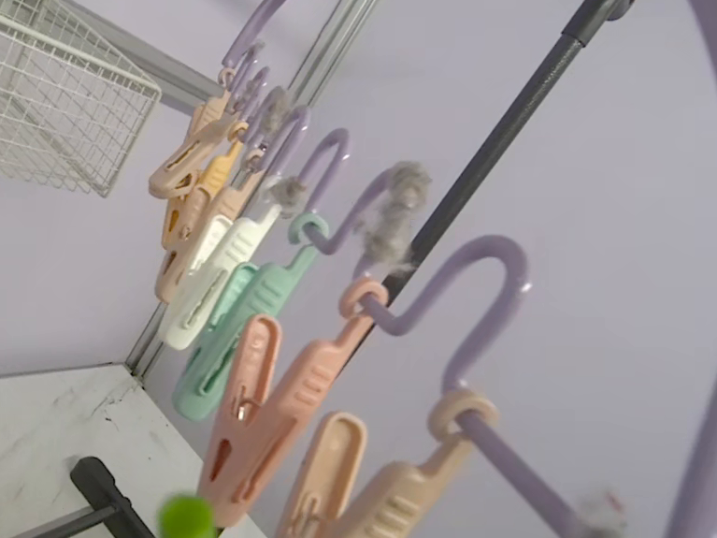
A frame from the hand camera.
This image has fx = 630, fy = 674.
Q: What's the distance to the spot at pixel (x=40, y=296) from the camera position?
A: 26.7 inches
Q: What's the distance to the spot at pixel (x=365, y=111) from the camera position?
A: 33.4 inches
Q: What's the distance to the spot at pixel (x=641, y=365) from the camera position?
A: 28.8 inches
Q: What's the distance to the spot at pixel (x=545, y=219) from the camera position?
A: 30.3 inches
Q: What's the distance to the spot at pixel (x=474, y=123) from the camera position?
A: 31.6 inches
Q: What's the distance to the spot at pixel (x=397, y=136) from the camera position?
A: 32.7 inches
